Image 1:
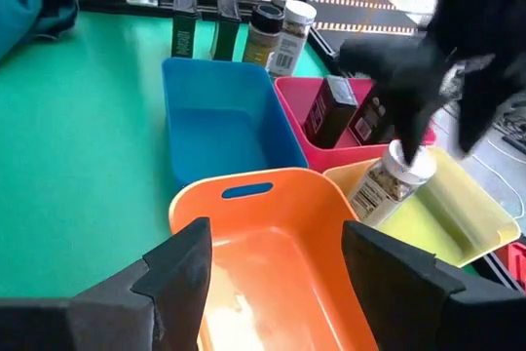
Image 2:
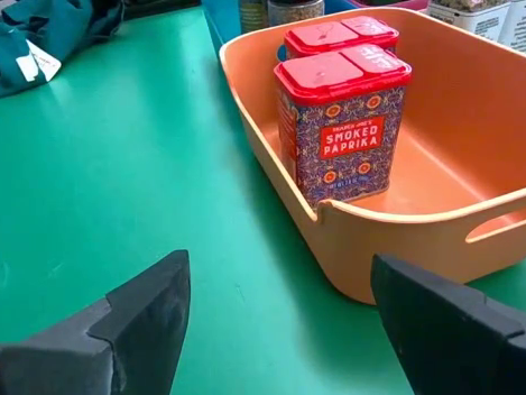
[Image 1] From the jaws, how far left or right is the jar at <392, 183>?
For the jar at <392, 183>: 4.4 inches right.
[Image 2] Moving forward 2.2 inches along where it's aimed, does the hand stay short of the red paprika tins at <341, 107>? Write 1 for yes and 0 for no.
1
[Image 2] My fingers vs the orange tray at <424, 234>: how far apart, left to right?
My estimate is 1.9 inches right.
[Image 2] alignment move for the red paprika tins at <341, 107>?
Go 1.4 inches right and 1.4 inches up.
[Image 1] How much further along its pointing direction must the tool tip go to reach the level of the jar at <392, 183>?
The jar at <392, 183> is 6.3 inches ahead.
